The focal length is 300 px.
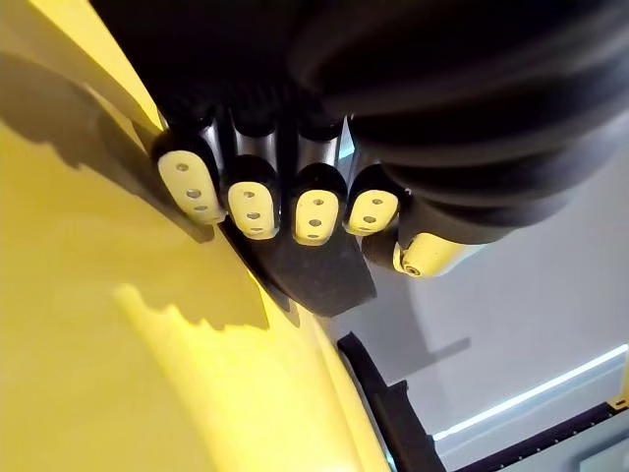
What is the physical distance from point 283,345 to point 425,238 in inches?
3.51

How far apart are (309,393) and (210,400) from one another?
8.0cm

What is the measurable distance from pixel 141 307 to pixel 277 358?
0.231ft

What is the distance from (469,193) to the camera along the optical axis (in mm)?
62

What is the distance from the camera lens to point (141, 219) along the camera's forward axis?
89mm

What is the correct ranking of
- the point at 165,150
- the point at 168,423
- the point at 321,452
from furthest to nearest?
1. the point at 321,452
2. the point at 165,150
3. the point at 168,423

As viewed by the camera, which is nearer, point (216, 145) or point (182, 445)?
point (182, 445)

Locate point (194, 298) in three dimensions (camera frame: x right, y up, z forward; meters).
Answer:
(-0.041, -0.016, 0.094)

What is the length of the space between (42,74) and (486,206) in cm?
12.4

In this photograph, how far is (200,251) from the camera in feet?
0.37

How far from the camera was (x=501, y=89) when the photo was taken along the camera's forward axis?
46mm

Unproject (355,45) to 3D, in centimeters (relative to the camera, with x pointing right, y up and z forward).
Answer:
(0.6, 3.5, 5.2)

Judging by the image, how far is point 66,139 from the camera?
0.08m

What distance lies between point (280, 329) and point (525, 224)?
11.8 centimetres

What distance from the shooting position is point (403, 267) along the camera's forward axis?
0.379 feet

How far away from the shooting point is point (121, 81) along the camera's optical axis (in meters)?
0.13

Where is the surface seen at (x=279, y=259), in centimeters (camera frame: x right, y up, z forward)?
(-2.3, -0.7, 16.0)

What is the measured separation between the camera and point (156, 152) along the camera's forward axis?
3.29 inches

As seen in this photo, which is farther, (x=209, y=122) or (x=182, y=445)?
(x=209, y=122)

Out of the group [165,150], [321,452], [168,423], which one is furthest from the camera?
[321,452]

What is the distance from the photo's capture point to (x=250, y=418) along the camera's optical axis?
0.296 feet

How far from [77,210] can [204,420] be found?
5.8 cm
